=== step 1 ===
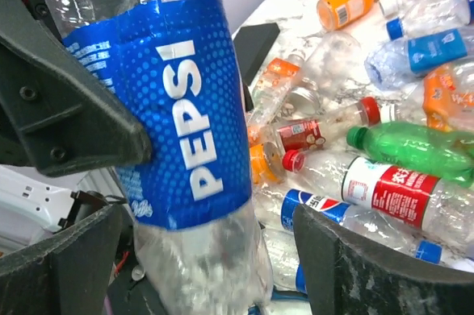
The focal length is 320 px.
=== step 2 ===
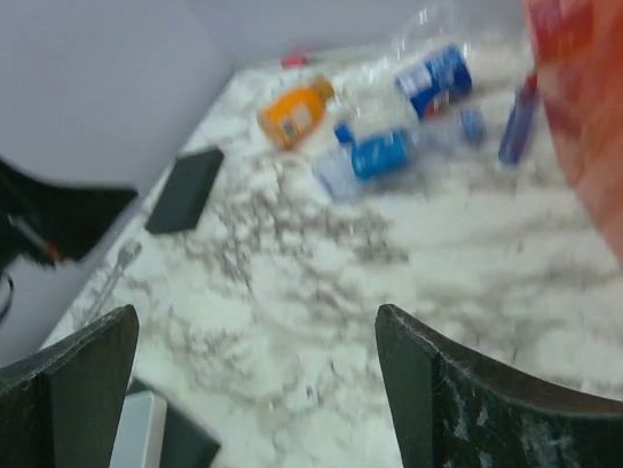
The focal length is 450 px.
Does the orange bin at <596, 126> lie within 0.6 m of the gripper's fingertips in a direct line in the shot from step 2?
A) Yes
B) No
A)
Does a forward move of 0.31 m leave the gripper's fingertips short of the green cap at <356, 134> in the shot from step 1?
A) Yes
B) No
B)
